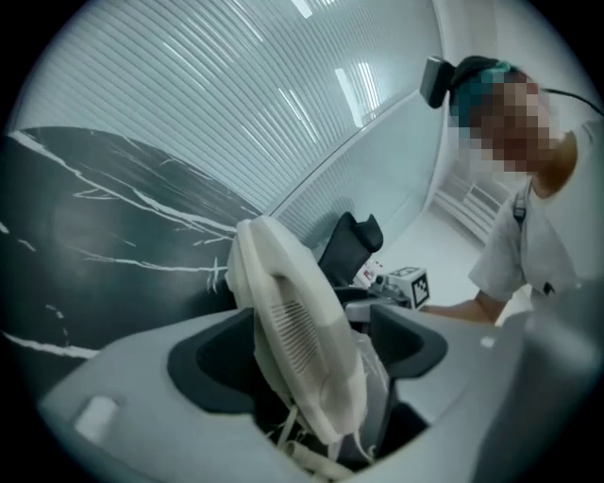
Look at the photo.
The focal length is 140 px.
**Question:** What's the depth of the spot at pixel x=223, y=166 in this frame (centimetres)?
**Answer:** 40.8 centimetres

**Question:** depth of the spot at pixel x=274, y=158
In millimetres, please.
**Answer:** 495 millimetres

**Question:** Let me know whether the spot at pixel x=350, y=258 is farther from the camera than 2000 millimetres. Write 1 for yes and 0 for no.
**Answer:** 0

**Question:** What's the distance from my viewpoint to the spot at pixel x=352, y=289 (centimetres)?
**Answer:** 26.8 centimetres

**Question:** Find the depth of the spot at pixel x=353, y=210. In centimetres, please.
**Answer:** 103.4 centimetres

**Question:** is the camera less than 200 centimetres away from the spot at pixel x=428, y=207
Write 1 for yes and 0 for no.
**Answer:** 0

